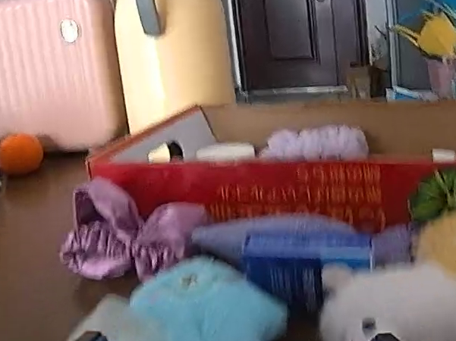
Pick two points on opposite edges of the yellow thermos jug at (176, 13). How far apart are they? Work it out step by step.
Actual size: about 12.7 cm
Edge pixels: (115, 23), (222, 7)
Apparent size = sqrt((222 - 115)^2 + (23 - 7)^2) = 108 px
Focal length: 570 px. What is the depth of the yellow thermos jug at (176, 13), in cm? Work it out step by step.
Depth = focal length * actual size / apparent size = 570 * 12.7 / 108 = 67.0 cm
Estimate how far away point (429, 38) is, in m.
2.56
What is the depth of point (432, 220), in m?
0.37
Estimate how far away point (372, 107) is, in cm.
56.8
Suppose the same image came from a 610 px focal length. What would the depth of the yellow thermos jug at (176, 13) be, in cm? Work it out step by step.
Depth = focal length * actual size / apparent size = 610 * 12.7 / 108 = 71.7 cm
